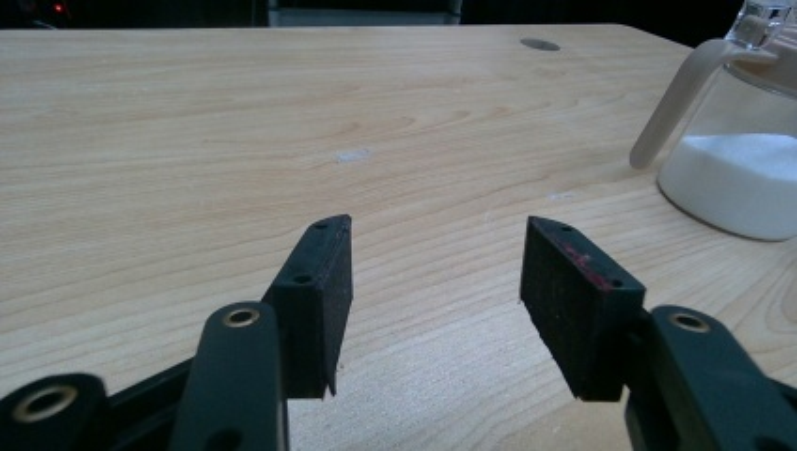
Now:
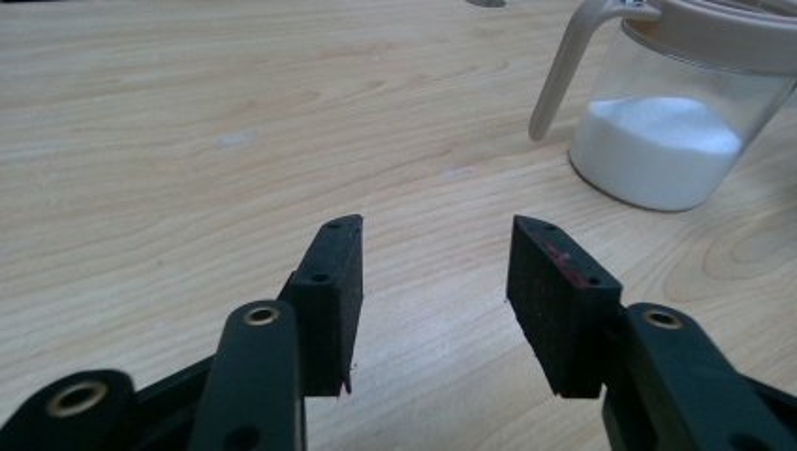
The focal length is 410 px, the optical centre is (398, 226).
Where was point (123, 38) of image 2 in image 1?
[224, 63]
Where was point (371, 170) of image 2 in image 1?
[481, 190]
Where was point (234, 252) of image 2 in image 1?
[377, 257]
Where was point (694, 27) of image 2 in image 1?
out of view
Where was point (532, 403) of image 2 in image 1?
hidden
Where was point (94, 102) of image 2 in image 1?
[214, 117]
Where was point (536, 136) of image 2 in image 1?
[640, 164]
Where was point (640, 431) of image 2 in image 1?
on the gripper
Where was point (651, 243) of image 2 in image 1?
[757, 268]
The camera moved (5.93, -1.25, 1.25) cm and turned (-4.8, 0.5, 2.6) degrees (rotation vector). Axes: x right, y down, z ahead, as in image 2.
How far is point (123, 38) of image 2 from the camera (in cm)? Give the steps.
In image 1: (224, 63)
Lens distortion: small
Without the rotation = (224, 63) rotated by (4.8, -0.5, -2.6) degrees = (205, 30)
Shift in x = 205 - 123 = 82 px
Pixels from centre = 205 - 398 = -193 px
Depth = (focal length * move right - pixels from centre * move ahead) / shift = (410 * 5.93 - (-193) * 1.25) / 82 = (2431.3 - (-241.25)) / 82 = 2672.55 / 82 = 32.6 cm
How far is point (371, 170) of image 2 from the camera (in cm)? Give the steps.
In image 1: (481, 190)
Lens distortion: small
Without the rotation = (481, 190) rotated by (4.8, -0.5, -2.6) degrees = (476, 151)
Shift in x = 476 - 371 = 105 px
Pixels from centre = 476 - 398 = 78 px
Depth = (focal length * move right - pixels from centre * move ahead) / shift = (410 * 5.93 - 78 * 1.25) / 105 = (2431.3 - 97.5) / 105 = 2333.8 / 105 = 22.2 cm
